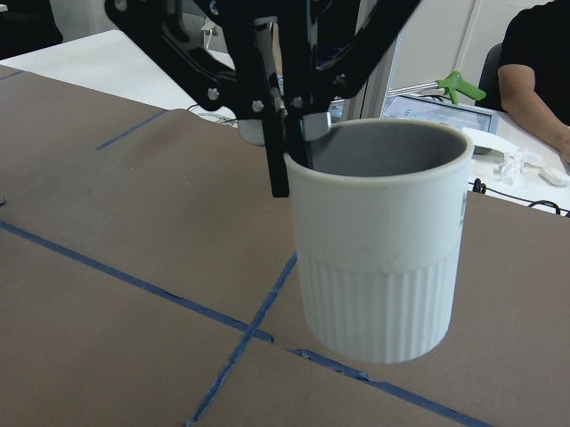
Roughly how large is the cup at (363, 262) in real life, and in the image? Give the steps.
Physical span ≈ 12.2 cm
Opposite edges: (351, 358), (383, 119)
Span in the image = sqrt((383 - 351)^2 + (358 - 119)^2) = 241 px
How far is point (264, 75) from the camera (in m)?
0.17
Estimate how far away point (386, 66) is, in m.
0.59
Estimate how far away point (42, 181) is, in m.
0.61
